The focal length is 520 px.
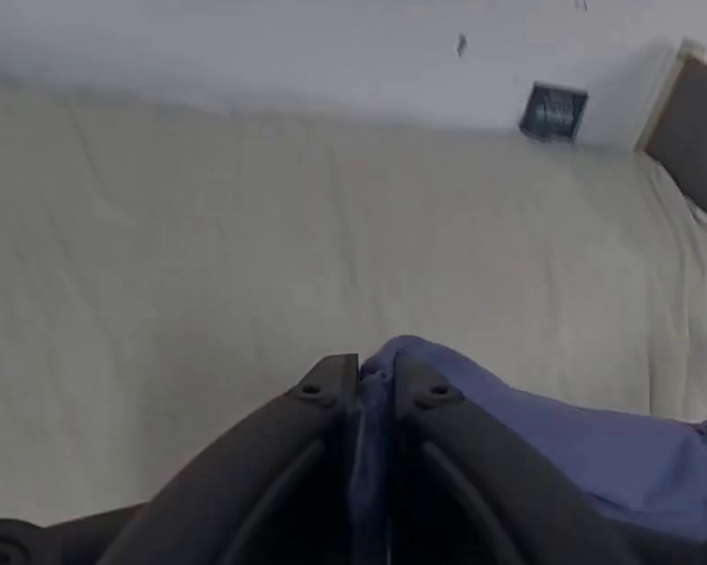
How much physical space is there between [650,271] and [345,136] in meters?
0.627

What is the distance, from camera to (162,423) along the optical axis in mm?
497

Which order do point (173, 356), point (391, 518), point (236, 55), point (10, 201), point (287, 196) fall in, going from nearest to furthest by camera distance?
point (391, 518), point (173, 356), point (10, 201), point (287, 196), point (236, 55)

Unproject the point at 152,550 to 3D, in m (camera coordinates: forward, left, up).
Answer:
(0.060, 0.025, -0.036)

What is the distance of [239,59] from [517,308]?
2.382 feet

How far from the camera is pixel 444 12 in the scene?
95.6 cm

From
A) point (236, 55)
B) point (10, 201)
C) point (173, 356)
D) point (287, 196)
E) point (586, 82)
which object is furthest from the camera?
point (586, 82)

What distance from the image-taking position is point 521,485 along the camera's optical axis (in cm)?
6.9

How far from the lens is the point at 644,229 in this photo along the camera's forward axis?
36.12 inches

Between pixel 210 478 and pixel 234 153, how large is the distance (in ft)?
2.713

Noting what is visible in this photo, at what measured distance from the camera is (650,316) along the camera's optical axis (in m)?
0.743

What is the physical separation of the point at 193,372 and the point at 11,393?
0.656ft

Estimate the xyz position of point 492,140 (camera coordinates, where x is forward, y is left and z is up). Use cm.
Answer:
(108.9, -31.2, 31.1)

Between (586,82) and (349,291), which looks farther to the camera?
(586,82)

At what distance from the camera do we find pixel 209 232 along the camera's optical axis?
69.8 cm

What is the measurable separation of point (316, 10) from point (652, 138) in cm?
90.8

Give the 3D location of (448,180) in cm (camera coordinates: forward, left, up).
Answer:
(93.1, -17.7, 18.7)

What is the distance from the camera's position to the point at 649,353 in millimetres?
690

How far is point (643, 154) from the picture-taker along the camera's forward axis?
1160mm

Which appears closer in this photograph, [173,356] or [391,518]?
[391,518]

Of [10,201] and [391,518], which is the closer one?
[391,518]

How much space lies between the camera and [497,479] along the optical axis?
7.1 centimetres

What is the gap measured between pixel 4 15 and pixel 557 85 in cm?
128.5
